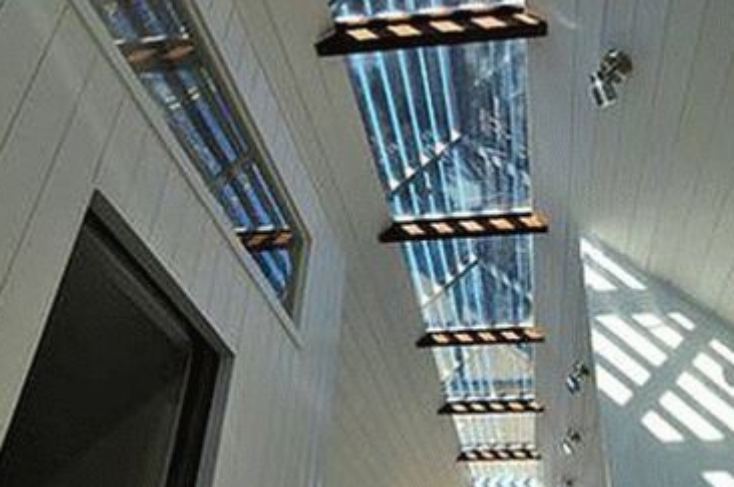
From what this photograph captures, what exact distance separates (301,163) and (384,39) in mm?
652

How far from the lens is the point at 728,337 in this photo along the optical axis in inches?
114

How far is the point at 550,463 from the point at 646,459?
459 cm

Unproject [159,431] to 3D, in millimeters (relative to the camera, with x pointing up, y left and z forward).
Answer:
(-516, 562, 2003)

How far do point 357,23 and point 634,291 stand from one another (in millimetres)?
1675

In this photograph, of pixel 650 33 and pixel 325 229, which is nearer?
pixel 650 33

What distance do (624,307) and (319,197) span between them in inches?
58.7

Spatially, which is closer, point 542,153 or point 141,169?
point 141,169

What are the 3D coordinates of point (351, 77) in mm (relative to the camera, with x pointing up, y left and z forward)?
(693, 56, 3109)

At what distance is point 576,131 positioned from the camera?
3.06m

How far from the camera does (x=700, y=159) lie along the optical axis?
8.02 ft

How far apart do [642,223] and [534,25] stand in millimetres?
952

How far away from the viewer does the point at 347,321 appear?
4423mm

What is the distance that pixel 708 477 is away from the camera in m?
2.60

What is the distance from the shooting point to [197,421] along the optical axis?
205cm

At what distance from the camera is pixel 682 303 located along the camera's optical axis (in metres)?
3.07

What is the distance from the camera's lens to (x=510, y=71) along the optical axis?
10.4 feet

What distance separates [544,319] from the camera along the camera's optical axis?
476 centimetres

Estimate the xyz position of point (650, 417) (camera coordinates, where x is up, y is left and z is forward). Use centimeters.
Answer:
(-71, -116, 283)

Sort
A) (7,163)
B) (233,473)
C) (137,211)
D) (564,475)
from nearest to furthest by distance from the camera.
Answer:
(7,163)
(137,211)
(233,473)
(564,475)

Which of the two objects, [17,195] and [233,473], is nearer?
[17,195]

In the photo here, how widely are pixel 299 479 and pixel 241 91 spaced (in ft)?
4.62

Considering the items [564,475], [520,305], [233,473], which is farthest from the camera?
[564,475]
